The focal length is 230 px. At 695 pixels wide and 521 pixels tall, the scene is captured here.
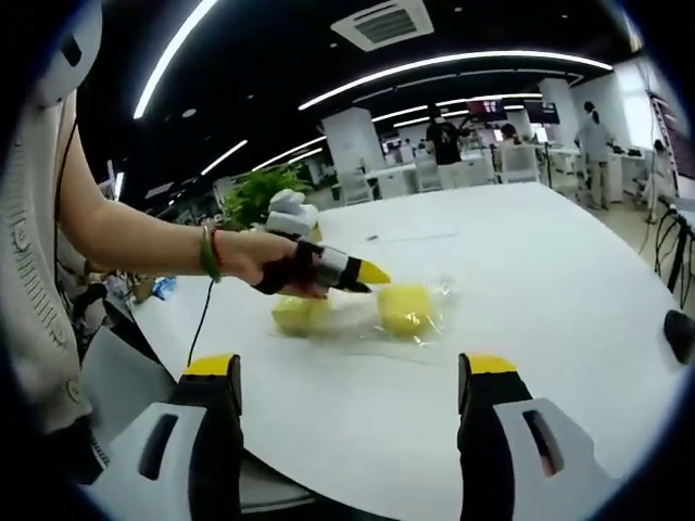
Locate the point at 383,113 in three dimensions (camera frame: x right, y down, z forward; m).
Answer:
(0.864, -3.596, 4.856)

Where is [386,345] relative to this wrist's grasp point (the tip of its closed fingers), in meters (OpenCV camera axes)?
(0.037, 0.060, 0.156)

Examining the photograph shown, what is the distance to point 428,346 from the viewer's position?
25.7cm

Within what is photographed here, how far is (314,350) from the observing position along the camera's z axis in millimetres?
312

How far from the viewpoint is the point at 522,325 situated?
22.1cm

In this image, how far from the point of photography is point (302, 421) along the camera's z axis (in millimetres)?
202

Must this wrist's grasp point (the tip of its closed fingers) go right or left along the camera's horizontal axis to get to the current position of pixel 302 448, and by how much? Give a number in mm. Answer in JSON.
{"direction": "left", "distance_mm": 58}

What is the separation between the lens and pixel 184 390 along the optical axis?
0.06 meters

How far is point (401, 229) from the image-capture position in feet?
2.25

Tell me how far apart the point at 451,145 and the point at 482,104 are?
1030 millimetres

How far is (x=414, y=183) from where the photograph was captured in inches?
126.30

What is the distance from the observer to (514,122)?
3.80m

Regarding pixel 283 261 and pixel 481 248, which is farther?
pixel 481 248

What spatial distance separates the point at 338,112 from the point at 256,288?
5.69 metres

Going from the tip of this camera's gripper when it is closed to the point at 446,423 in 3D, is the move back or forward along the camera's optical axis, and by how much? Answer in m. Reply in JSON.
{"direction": "forward", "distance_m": 0.029}

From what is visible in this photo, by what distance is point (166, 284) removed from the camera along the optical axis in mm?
893

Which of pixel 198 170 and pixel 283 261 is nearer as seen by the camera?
pixel 283 261

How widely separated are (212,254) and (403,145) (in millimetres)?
5813

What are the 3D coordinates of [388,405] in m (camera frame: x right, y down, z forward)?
(0.040, 0.152, 0.199)

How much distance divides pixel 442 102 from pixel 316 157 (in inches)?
138.76

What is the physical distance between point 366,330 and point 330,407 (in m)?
0.13

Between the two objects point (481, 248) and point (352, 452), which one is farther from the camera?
point (481, 248)

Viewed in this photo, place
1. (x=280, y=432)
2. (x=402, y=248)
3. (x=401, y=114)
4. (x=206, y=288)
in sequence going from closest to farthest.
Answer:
(x=280, y=432)
(x=402, y=248)
(x=206, y=288)
(x=401, y=114)

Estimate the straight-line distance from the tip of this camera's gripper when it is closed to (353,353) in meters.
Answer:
0.17

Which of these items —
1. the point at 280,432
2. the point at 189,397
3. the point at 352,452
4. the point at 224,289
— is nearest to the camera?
the point at 189,397

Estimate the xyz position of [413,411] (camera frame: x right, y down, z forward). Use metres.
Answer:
(0.063, 0.152, 0.182)

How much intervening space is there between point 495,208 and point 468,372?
2.334 feet
